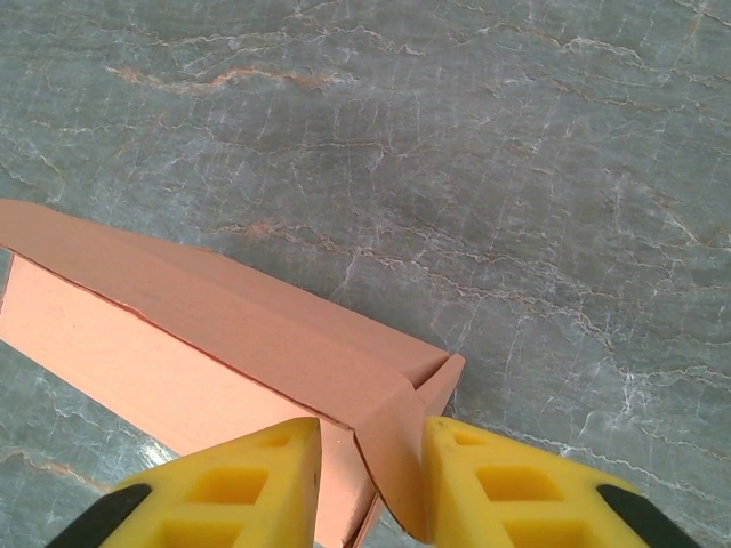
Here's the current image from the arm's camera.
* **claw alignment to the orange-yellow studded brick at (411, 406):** not in this picture
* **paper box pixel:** (229, 320)
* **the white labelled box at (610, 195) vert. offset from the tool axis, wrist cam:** white labelled box not visible
